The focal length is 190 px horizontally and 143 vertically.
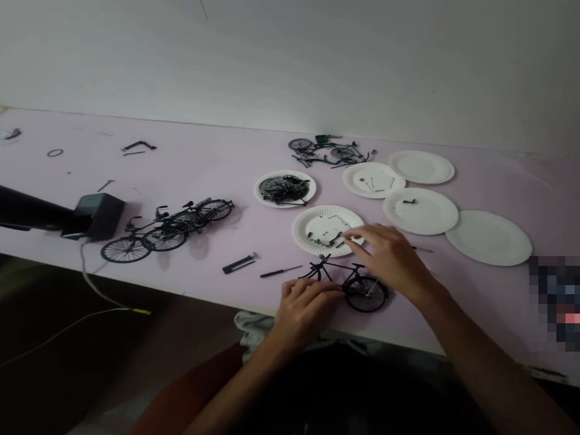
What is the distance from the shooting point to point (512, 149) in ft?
1.666

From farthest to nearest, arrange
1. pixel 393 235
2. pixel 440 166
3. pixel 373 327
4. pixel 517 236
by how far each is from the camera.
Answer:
pixel 440 166
pixel 517 236
pixel 373 327
pixel 393 235

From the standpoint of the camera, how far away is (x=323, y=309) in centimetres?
26.2

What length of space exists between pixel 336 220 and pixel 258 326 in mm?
382

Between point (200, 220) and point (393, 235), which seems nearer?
point (393, 235)

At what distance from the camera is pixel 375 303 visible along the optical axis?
30.7cm

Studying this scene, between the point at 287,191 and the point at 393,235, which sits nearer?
the point at 393,235

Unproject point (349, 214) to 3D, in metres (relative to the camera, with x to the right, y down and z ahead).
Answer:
(0.132, -0.008, 0.412)

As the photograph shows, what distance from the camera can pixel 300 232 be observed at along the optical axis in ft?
1.320

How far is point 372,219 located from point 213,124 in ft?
2.232

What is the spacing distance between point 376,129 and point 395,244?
0.534 metres

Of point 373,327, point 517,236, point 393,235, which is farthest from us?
point 517,236

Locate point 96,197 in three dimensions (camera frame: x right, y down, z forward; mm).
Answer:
(-439, -61, 476)

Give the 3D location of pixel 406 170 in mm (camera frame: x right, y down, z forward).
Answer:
(304, -160, 469)

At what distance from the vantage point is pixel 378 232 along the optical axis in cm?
25.7

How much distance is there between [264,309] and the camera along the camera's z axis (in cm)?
33.3

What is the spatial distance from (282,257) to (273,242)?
45mm

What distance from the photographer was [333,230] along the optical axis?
399mm

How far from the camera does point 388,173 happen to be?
474 mm

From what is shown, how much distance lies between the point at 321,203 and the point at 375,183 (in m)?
0.158

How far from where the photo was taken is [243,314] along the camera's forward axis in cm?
49.2

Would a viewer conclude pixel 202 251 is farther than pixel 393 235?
Yes

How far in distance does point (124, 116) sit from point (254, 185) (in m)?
0.716
